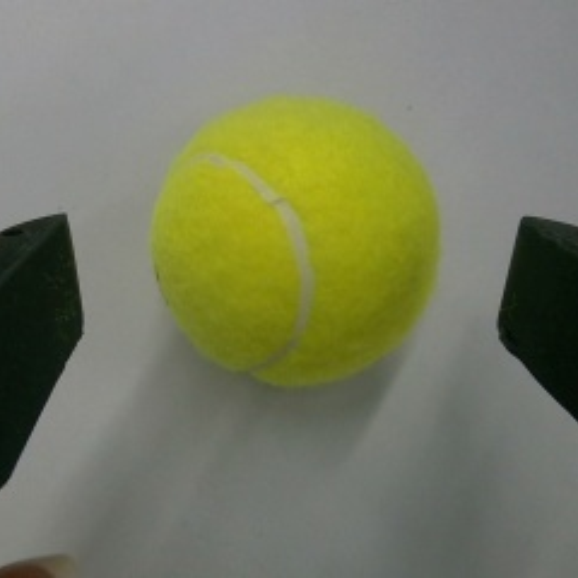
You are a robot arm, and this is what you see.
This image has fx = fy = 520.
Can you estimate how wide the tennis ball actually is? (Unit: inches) 2.4
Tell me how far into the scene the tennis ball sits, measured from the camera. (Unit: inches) 3.8
